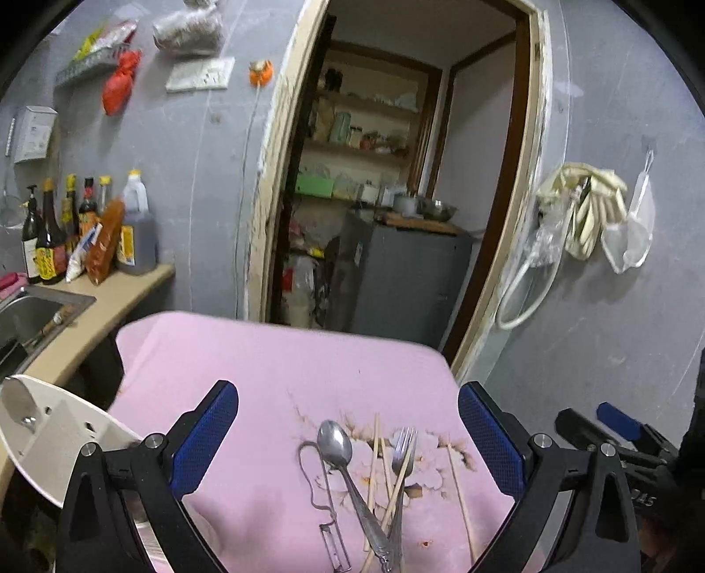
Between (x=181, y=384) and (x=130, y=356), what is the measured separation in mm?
161

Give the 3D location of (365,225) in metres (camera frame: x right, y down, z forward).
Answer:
(0.070, -0.337, 1.080)

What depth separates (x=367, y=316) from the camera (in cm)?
115.7

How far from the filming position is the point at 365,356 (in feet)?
1.37

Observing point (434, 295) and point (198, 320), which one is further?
point (434, 295)

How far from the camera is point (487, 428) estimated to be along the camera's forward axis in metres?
0.08

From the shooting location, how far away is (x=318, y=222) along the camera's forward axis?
6.030 feet

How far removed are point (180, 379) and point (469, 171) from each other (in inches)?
57.13

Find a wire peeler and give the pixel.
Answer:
(328,525)

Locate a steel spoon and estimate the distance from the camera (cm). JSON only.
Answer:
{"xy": [336, 443], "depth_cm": 26.9}

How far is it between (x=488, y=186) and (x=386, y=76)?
4.245ft

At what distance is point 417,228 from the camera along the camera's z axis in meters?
1.05

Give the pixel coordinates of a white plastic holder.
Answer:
[49,445]

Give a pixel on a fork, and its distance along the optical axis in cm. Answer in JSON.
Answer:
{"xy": [403, 450], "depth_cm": 28.6}

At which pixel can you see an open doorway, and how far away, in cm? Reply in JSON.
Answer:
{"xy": [397, 199], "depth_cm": 129.2}

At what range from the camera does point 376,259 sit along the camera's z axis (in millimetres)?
1041

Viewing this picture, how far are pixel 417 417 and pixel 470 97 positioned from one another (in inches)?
65.93

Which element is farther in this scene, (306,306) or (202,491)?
(306,306)

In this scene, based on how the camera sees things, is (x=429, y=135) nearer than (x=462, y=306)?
No

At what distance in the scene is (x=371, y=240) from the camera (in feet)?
3.29

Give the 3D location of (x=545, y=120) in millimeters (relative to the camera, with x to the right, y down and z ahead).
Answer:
(606, -574, 511)

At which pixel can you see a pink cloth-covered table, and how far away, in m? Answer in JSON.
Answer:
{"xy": [265, 366], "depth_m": 0.353}

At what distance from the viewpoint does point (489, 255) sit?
0.79 m
